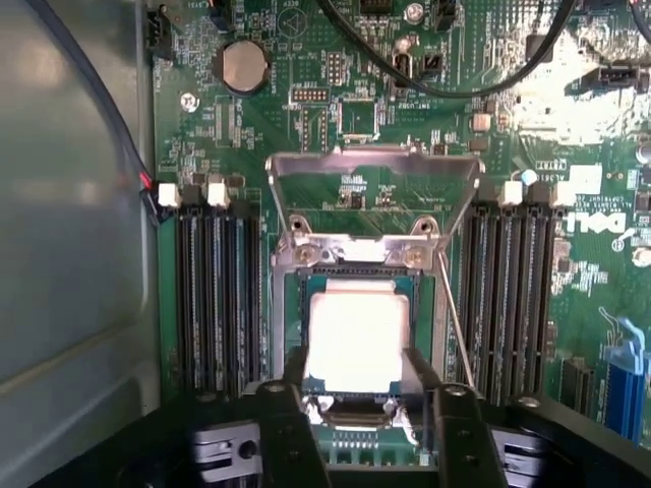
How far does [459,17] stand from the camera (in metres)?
0.165

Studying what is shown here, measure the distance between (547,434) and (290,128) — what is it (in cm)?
14.2

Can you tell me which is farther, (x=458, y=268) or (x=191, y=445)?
(x=458, y=268)

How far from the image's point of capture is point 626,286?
0.569ft

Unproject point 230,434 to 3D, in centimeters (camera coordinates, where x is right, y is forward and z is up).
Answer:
(-2.2, 9.4, -4.4)

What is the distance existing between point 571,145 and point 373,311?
4.31 inches

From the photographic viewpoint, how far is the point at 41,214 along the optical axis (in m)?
0.115

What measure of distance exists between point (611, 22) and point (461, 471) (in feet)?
0.608

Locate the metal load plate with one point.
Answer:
(371, 157)

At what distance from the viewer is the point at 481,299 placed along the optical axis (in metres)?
0.174

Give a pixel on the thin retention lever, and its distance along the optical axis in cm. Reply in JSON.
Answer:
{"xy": [455, 325], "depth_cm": 17.6}

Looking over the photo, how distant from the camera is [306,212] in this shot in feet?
0.580

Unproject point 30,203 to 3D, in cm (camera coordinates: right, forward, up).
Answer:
(-8.2, 11.1, 1.3)

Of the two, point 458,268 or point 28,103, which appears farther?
point 458,268

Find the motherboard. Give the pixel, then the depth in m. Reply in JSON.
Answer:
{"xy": [336, 92], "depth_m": 0.171}

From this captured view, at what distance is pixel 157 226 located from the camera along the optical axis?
175 millimetres

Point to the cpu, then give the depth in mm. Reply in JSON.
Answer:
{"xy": [358, 341], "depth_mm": 173}

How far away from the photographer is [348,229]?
177 millimetres

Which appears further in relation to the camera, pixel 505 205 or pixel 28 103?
pixel 505 205

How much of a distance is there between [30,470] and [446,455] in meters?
0.117

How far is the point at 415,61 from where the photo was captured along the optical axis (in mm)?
167
